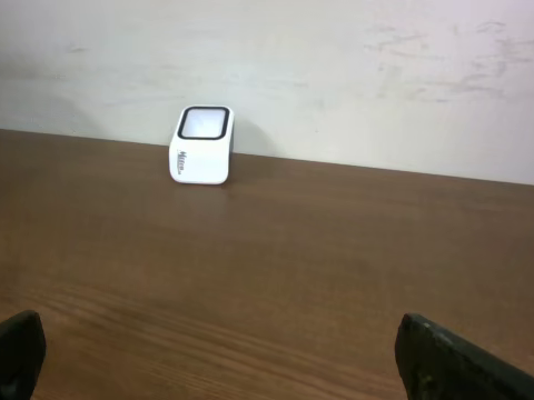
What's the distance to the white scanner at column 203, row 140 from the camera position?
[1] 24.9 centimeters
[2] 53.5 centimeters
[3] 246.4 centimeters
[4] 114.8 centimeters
2
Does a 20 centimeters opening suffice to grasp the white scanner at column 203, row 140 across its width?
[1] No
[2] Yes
2
